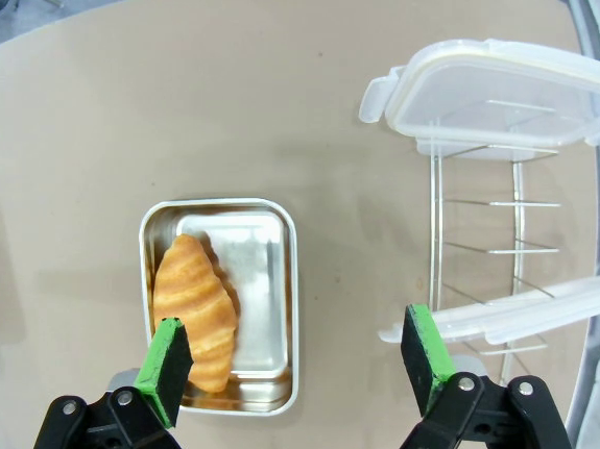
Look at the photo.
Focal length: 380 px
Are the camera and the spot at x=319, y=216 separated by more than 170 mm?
Yep

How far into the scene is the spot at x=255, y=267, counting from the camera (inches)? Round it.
14 in

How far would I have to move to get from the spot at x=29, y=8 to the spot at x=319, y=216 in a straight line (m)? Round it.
1.73 m

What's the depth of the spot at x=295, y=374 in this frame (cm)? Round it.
32 cm

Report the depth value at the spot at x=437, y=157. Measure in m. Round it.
0.33 m

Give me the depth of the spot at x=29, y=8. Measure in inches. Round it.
46 in

